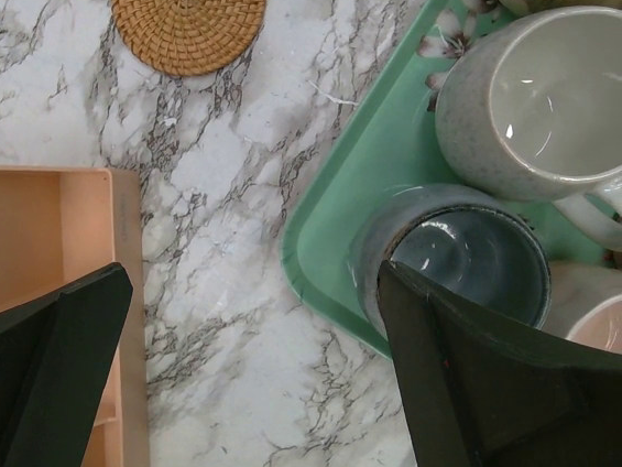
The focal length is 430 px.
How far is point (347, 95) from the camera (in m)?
0.288
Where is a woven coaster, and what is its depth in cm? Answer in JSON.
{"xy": [187, 3], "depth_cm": 29.1}
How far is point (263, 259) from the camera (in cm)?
30.3
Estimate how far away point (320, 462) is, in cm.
30.9
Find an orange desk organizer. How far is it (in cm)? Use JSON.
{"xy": [31, 229], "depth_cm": 28.3}
